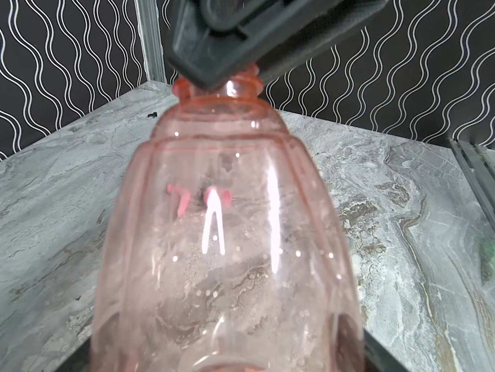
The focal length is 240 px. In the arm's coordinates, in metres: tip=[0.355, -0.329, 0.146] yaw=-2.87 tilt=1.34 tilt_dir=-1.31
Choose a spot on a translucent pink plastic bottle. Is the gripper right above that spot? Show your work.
Translucent pink plastic bottle: at (260, 271)
Spot straight below the gripper: (235, 328)
Gap right in the image ≈ 0.006 m
Gap up in the image ≈ -0.002 m
Image right, in the arm's axes = (cos(yaw), sin(yaw)) = (cos(-2.87), sin(-2.87)) = (-0.963, -0.268)
Image up, in the arm's axes = (-sin(yaw), cos(yaw)) = (0.268, -0.963)
Move = gap right × image right + gap up × image up = 0.006 × (-0.963, -0.268) + (-0.002) × (0.268, -0.963) = (-0.006, 0.000) m
Goal = tip + move = (0.355, -0.329) + (-0.006, 0.000) = (0.349, -0.329) m
Length of the move = √((-0.006)² + 0.000²) = 0.006 m
Lined up (within 0.02 m)? 0.006 < 0.02, so yes
